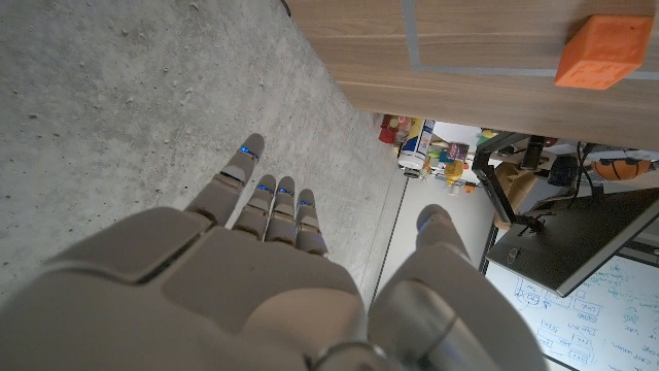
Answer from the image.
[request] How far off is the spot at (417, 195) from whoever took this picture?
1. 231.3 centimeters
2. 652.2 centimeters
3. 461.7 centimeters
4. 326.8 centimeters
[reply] 1
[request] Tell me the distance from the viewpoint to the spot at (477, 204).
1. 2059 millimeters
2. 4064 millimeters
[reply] 1
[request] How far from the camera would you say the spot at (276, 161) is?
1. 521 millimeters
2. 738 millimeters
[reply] 1
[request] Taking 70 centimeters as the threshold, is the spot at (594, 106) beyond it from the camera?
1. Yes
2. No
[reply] 2
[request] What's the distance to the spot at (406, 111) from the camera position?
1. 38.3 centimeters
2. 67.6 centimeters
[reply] 2
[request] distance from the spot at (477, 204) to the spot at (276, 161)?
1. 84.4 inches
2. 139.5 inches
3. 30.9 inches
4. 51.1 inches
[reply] 1
